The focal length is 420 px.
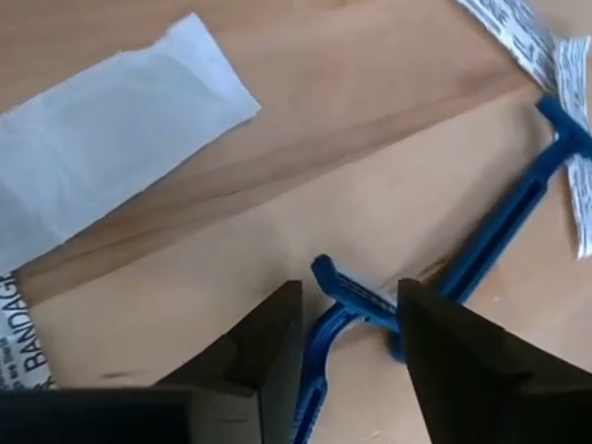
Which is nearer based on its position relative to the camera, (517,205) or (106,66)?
(106,66)

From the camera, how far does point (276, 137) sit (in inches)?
4.47

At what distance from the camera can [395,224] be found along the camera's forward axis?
129 mm

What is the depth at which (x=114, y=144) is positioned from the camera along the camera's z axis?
9.6 centimetres

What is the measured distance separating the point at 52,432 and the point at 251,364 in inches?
1.22

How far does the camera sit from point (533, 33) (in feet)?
0.53

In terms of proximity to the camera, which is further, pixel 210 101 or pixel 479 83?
pixel 479 83

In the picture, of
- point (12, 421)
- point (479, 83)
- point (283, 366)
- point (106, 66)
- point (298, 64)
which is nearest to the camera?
point (12, 421)

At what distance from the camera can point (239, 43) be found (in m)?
0.11

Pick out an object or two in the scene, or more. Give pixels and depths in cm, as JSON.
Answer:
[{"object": "razor", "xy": [464, 254], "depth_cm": 13.8}]

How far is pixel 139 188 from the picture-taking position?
0.10m

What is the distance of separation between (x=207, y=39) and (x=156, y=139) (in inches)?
1.14

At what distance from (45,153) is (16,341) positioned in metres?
0.04

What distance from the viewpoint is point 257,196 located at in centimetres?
11.1

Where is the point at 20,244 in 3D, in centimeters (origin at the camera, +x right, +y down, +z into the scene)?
(-5.6, 0.5, 8.8)

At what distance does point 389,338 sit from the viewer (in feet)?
0.42

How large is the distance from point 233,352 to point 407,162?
0.09m

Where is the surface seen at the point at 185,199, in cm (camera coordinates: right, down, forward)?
(-2.6, -0.5, 10.3)
